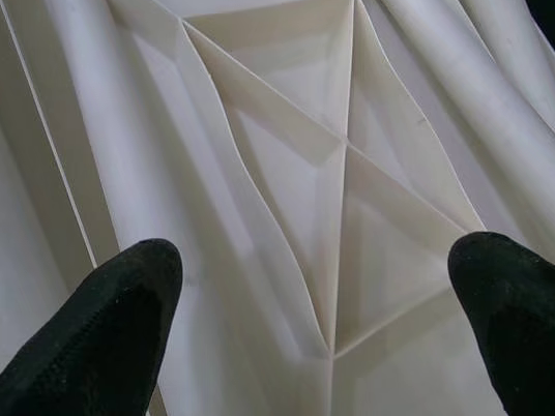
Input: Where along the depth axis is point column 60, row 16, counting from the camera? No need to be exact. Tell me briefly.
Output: 161 mm or so.
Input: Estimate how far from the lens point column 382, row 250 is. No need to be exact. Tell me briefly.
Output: It's roughly 169 mm from the lens.
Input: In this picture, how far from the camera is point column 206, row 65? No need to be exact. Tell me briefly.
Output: I'd say 171 mm.
